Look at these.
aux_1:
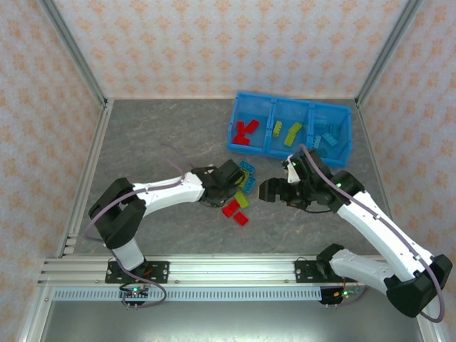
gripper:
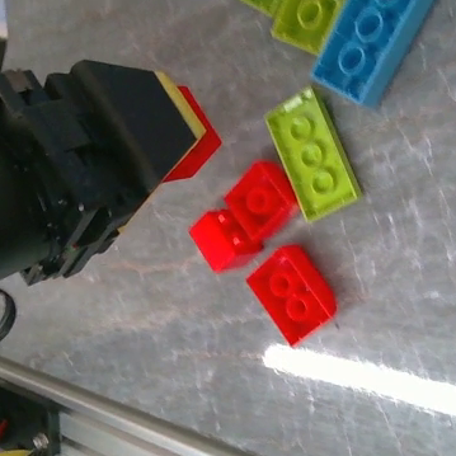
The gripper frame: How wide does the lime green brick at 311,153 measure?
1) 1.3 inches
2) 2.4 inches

1) 1.3 inches

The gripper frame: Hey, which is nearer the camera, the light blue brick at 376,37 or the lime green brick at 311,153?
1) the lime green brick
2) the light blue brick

2) the light blue brick

